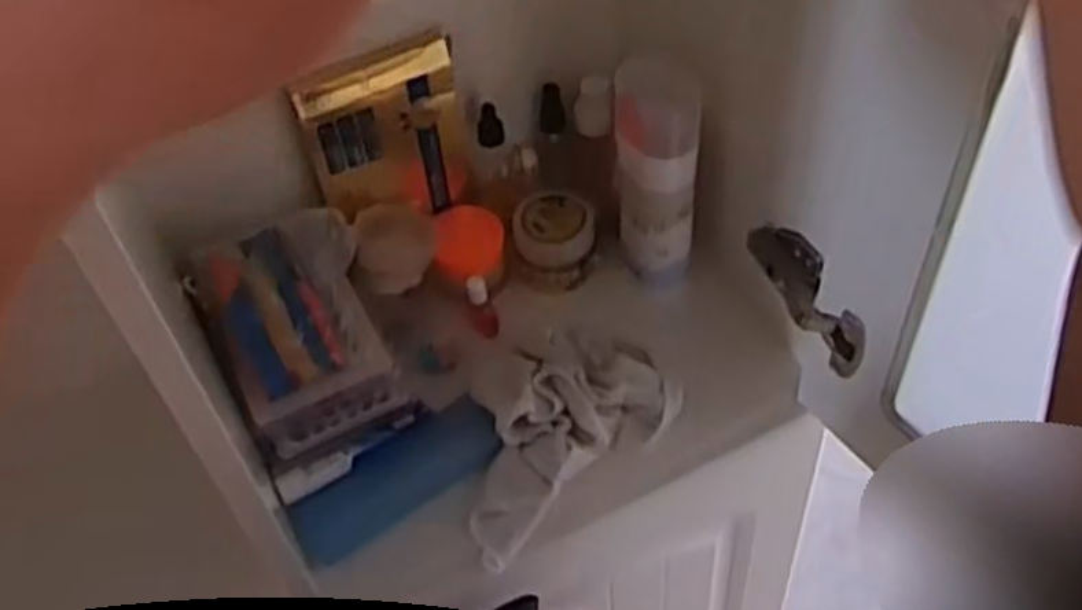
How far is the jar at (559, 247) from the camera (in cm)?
84.8
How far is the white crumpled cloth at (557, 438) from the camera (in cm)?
74.4
